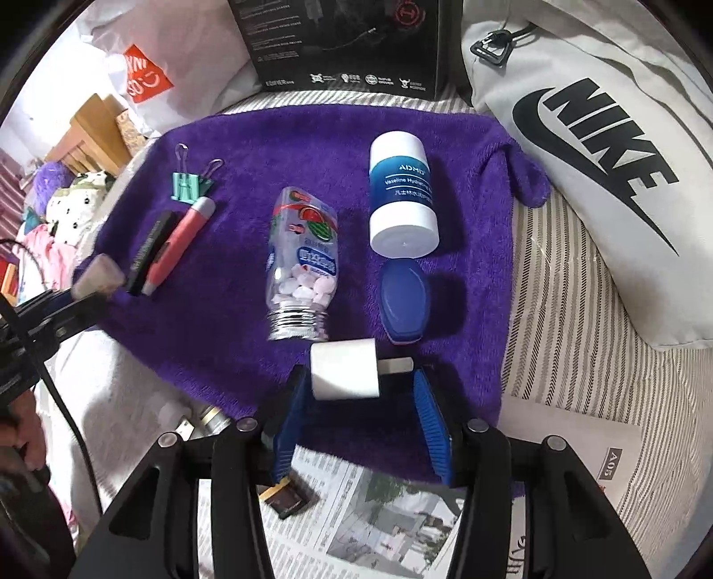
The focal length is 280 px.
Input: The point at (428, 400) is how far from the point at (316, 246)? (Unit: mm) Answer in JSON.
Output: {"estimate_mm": 87}
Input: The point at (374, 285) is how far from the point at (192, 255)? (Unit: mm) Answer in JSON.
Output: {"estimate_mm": 139}
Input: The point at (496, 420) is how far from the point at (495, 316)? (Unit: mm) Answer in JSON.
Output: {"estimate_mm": 44}
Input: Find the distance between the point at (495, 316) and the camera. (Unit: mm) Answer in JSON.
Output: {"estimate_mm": 107}
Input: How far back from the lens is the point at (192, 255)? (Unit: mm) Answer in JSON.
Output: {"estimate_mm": 174}
